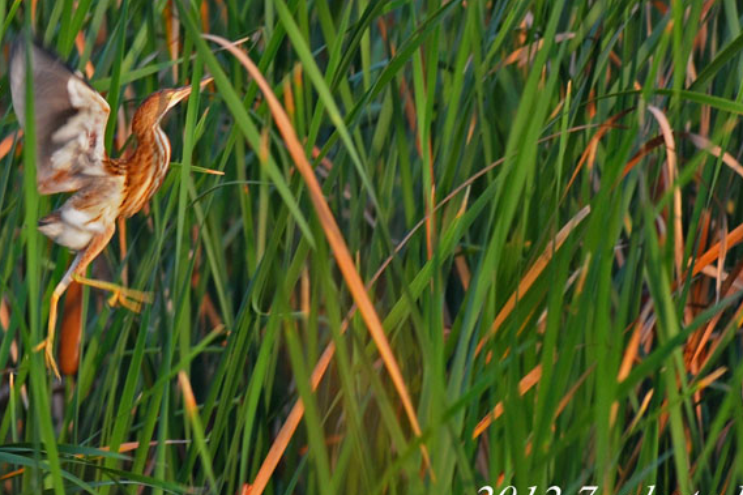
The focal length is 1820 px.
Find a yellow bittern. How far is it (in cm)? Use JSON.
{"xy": [86, 163], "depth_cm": 166.9}
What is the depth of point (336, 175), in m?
1.709
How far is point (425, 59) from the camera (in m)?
1.713
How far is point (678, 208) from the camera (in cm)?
171.5
